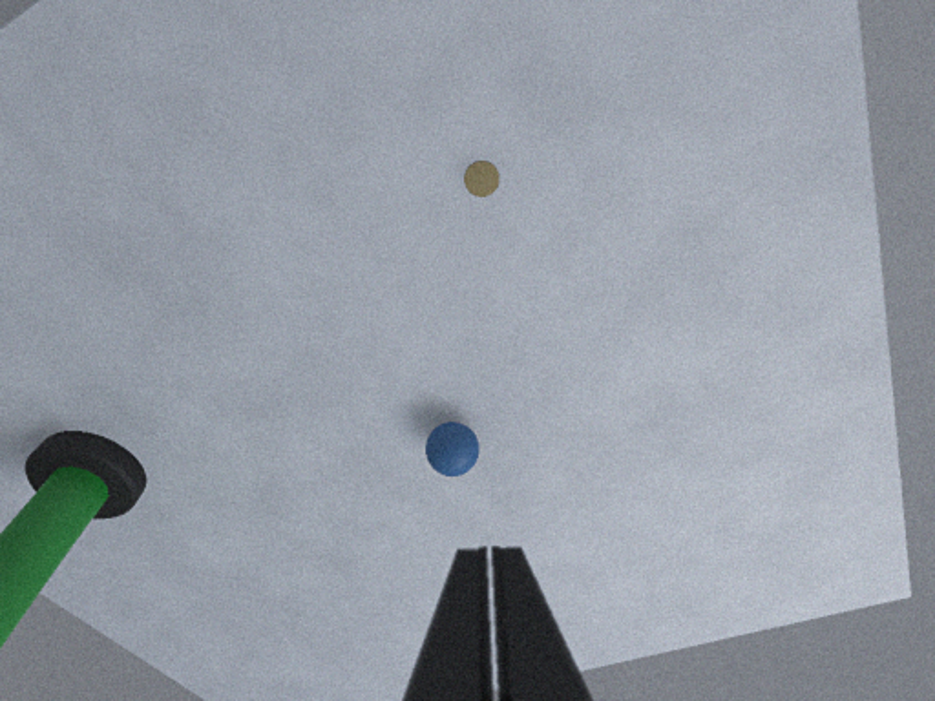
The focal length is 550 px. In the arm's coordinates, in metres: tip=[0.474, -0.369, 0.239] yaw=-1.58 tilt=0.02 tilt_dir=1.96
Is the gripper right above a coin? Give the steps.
Coin: pixel (481, 177)
Where the gripper would land: (481, 191)
Error right in the image: about 0.000 m
Error up in the image: about 0.008 m
Image right, in the arm's axes = (cos(yaw), sin(yaw)) = (cos(-1.58), sin(-1.58)) = (-0.009, -1.000)
Image up, in the arm's axes = (-sin(yaw), cos(yaw)) = (1.000, -0.009)
Move = error right * image right + error up * image up = 0.000 * (-0.009, -1.000) + 0.008 * (1.000, -0.009) = (0.008, 0.000) m
New position = tip + move = (0.474, -0.369) + (0.008, 0.000) = (0.482, -0.369) m
Distance to move = sqrt(0.008^2 + 0.000^2) = 0.008 m
Lined up (within 0.02 m)? 0.008 < 0.02, so yes
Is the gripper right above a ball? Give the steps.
Ball: pixel (451, 449)
Where the gripper would land: (481, 191)
Error right in the image: about -0.028 m
Error up in the image: about -0.183 m
Image right, in the arm's axes = (cos(yaw), sin(yaw)) = (cos(-1.58), sin(-1.58)) = (-0.009, -1.000)
Image up, in the arm's axes = (-sin(yaw), cos(yaw)) = (1.000, -0.009)
Move = error right * image right + error up * image up = -0.028 * (-0.009, -1.000) + (-0.183) * (1.000, -0.009) = (-0.183, 0.030) m
New position = tip + move = (0.474, -0.369) + (-0.183, 0.030) = (0.291, -0.339) m
Distance to move = sqrt((-0.183)^2 + 0.030^2) = 0.185 m
Lined up (within 0.02 m)? 0.185 >= 0.02, so no
